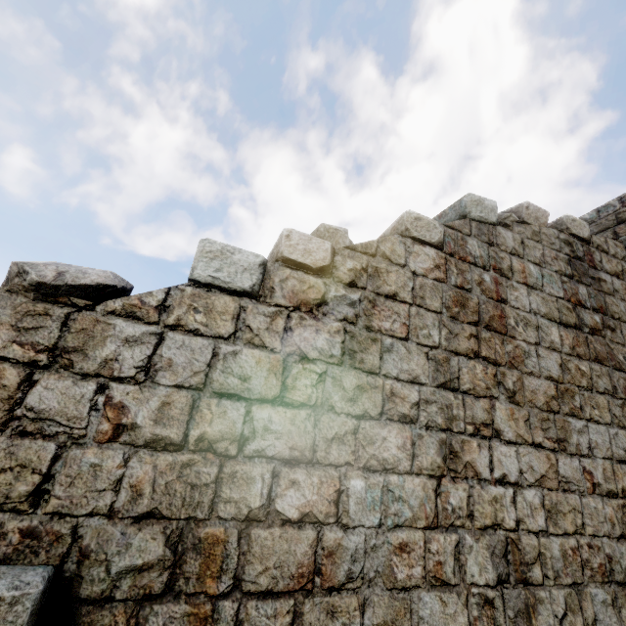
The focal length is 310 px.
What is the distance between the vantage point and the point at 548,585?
345cm

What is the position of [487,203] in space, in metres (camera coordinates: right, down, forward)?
(2.82, -1.76, 5.06)

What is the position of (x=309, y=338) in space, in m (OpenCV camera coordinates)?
(-0.04, 0.27, 3.22)

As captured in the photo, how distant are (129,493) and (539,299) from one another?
578 centimetres

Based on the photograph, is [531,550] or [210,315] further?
[531,550]

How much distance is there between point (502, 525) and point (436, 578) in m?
1.04

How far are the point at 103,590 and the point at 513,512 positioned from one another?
158 inches

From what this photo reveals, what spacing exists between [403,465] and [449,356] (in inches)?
57.0

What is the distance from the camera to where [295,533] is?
2.64m

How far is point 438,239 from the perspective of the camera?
440cm

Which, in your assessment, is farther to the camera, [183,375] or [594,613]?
[594,613]

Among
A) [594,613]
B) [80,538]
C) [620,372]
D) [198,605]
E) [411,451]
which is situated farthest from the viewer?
[620,372]

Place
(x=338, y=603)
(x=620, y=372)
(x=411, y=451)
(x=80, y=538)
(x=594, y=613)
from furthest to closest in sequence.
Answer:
(x=620, y=372), (x=594, y=613), (x=411, y=451), (x=338, y=603), (x=80, y=538)

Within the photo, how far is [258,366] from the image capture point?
2936 mm

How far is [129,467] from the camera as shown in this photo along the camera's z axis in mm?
2332

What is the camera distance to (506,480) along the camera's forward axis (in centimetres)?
368

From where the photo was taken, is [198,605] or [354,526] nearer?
[198,605]

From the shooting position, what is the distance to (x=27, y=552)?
6.55 ft

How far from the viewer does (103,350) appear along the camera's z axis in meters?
2.48

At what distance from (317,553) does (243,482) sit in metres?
0.89

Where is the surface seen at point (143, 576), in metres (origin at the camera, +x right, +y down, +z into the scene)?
(-1.18, 1.84, 2.19)

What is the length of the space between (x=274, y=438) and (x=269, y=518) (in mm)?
619

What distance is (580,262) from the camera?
5.68 m
